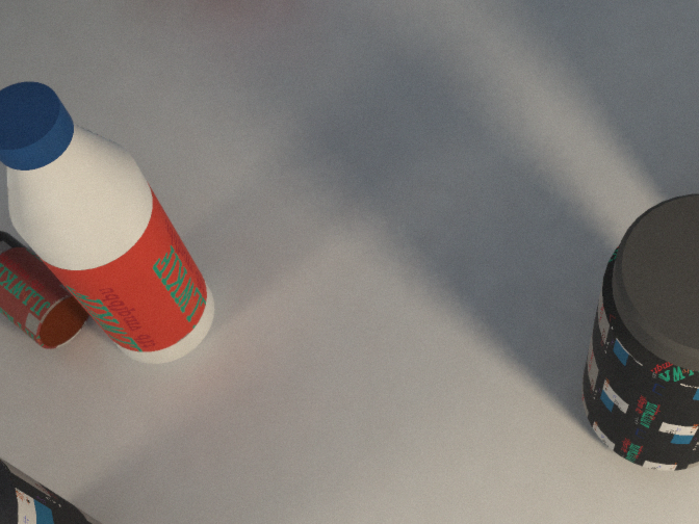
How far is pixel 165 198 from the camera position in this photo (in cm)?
52.9

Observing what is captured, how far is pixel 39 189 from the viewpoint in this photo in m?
0.363

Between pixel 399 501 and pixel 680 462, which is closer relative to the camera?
pixel 680 462

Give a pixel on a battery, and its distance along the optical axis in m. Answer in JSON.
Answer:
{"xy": [22, 289], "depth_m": 0.475}

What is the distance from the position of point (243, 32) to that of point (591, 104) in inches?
8.18

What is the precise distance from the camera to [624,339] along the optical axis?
34.1 centimetres

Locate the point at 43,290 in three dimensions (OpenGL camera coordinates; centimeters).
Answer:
(-14.8, -1.4, -47.3)

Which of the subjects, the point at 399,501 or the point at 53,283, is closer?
the point at 399,501

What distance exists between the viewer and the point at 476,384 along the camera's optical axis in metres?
0.455

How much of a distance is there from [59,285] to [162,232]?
9.0 cm

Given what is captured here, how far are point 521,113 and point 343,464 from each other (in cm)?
21.3

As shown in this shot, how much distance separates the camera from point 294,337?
1.573 ft

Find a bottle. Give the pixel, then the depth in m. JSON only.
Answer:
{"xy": [97, 225], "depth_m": 0.377}

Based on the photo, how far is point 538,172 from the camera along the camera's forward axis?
1.657ft

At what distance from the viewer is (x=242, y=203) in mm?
521

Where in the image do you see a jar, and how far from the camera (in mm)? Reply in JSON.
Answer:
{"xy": [692, 328], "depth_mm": 320}

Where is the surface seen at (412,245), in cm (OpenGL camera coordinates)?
(3.2, 0.8, -49.5)

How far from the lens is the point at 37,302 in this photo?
47.0 centimetres

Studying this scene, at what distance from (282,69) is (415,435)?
9.16 inches

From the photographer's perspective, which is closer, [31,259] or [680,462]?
[680,462]
